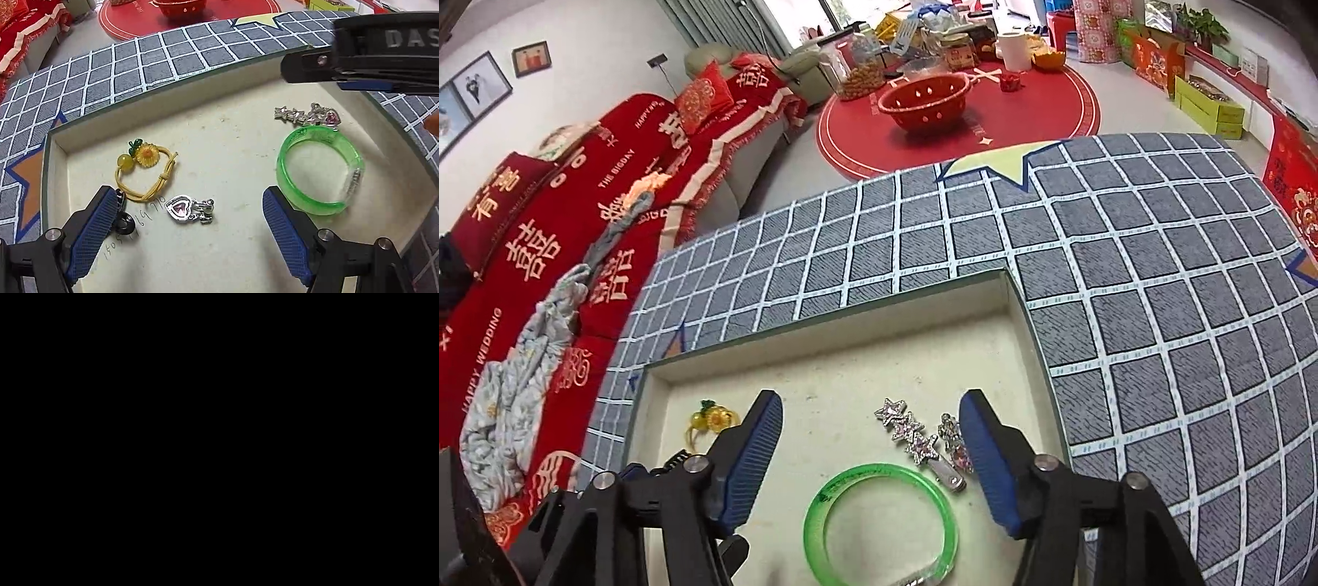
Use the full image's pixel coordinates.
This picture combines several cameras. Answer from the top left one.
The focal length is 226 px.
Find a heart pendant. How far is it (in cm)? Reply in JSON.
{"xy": [182, 207], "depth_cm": 14.9}
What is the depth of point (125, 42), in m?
0.34
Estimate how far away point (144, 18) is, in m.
0.70
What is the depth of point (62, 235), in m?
0.07
